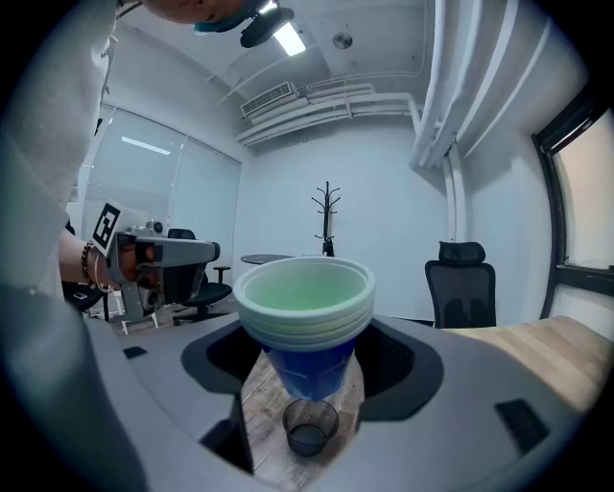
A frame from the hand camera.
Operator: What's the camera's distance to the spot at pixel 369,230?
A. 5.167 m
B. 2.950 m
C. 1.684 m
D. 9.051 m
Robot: C
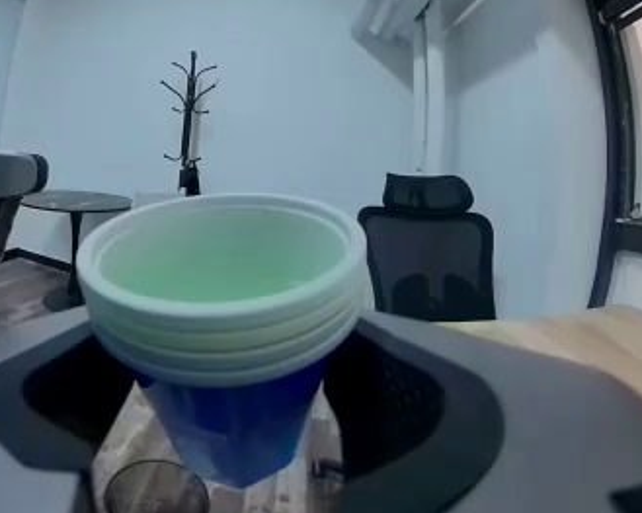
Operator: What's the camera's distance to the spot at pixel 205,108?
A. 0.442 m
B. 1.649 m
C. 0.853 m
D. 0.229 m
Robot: B
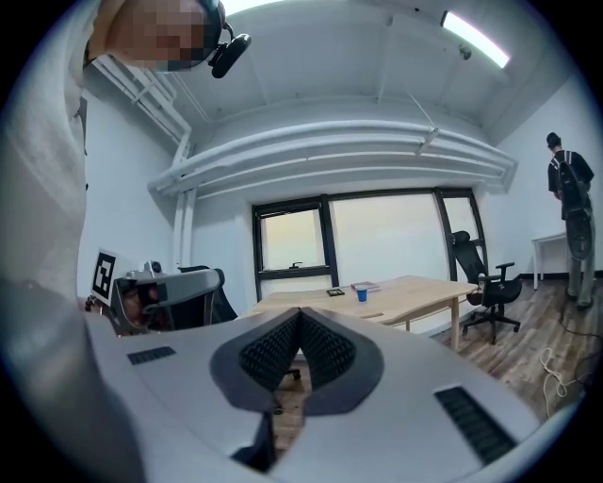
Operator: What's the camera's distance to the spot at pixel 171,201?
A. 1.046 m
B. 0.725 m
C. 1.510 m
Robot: C
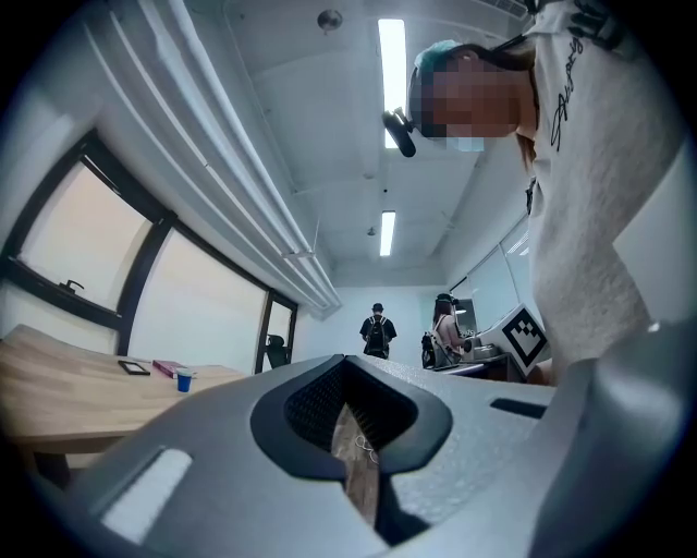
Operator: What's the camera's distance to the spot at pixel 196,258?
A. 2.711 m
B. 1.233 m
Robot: B
